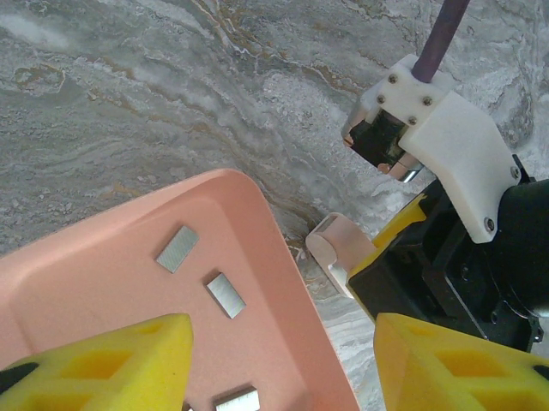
The spot at pixel (x=182, y=27) or the tray @ (x=94, y=275), which one's closer?
Answer:
The tray @ (x=94, y=275) is in front.
How far into the scene is the staples @ (x=226, y=294), counting from the camera, in centimetres?
Answer:
Roughly 20.1cm.
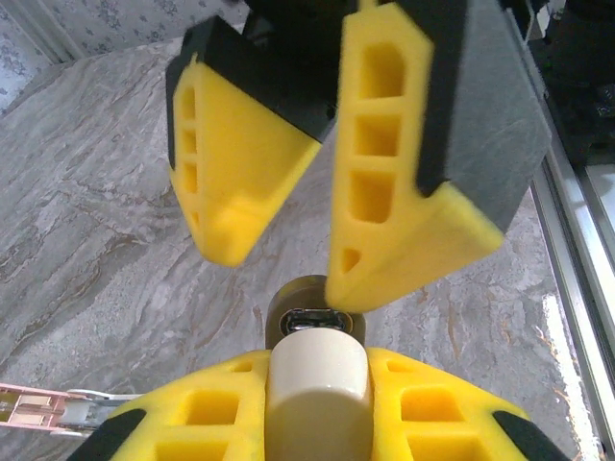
The spot at pixel (x=195, y=98) or the stapler @ (x=317, y=379), which one's closer?
Answer:
The stapler @ (x=317, y=379) is in front.
How far into the scene is the spot at pixel (x=586, y=145), counting from the camera, in centimetres?
Answer:
Roughly 27.8cm.
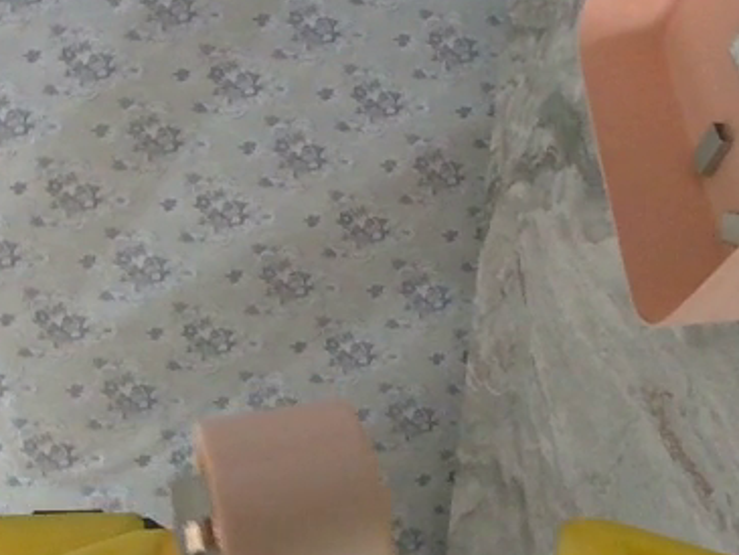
The spot at pixel (x=409, y=270) or the spot at pixel (x=723, y=406), which one's closer?
Answer:
The spot at pixel (x=723, y=406) is in front.
How far into the scene is the spot at pixel (x=667, y=365), counting from the camera, in centimetres?
Answer:
Roughly 36.3cm.
